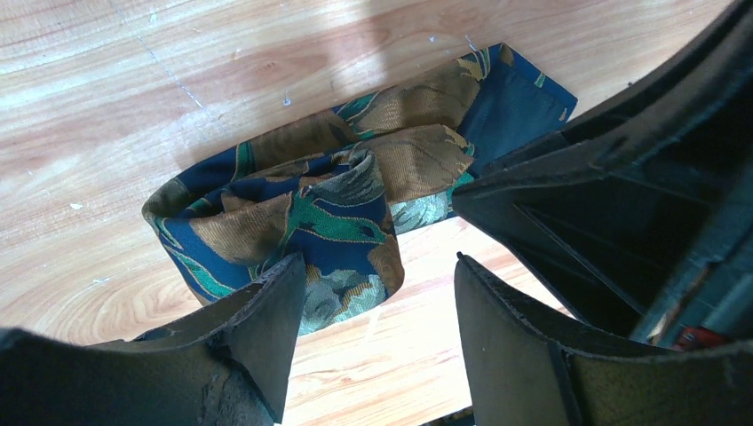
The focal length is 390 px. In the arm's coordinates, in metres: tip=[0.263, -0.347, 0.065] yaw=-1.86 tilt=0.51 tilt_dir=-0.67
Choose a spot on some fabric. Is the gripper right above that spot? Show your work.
Fabric: at (344, 179)
Spot straight below the gripper: (378, 257)
Error right in the image ≈ -0.013 m
Error up in the image ≈ 0.032 m
Image right, in the arm's axes = (cos(yaw), sin(yaw)) = (cos(-1.86), sin(-1.86)) = (-0.285, -0.958)
Image up, in the arm's axes = (-sin(yaw), cos(yaw)) = (0.958, -0.285)
Move = error right × image right + error up × image up = -0.013 × (-0.285, -0.958) + 0.032 × (0.958, -0.285) = (0.034, 0.003) m
New position = tip + move = (0.263, -0.347) + (0.034, 0.003) = (0.297, -0.344) m
Distance to move = √(0.034² + 0.003²) = 0.034 m
Lined up (within 0.02 m)? 0.034 ≥ 0.02, so no
